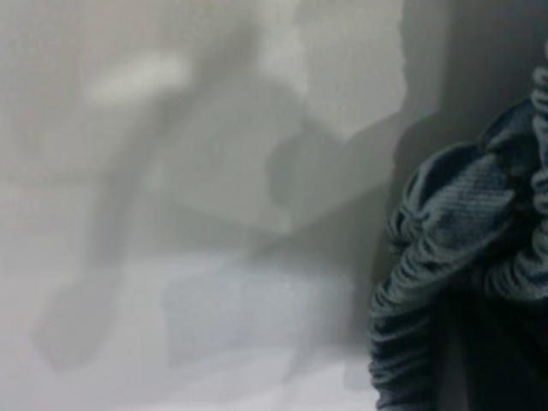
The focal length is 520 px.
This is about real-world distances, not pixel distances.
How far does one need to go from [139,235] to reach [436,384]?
0.071 meters

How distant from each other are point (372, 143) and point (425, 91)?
1.6cm

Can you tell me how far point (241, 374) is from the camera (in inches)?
4.98

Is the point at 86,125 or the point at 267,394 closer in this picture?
the point at 86,125

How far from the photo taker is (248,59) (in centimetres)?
9.8

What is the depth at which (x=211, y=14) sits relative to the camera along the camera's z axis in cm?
9.4

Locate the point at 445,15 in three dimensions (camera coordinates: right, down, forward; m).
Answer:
(0.034, -0.040, 0.109)

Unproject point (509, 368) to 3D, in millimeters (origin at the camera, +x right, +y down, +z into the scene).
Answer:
(40, 27, 93)

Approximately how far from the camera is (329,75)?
0.103 metres

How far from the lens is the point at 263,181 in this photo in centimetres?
10.7

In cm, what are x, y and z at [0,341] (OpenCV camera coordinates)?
(-5.3, 2.5, 10.1)

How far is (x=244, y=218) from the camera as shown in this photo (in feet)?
0.358

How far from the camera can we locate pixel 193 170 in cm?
10.2

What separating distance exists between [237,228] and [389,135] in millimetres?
38

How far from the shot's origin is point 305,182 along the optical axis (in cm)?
11.0

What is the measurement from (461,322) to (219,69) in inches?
2.72

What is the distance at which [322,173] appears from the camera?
0.363 ft

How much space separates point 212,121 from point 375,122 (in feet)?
0.114

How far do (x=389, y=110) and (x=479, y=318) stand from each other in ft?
0.155
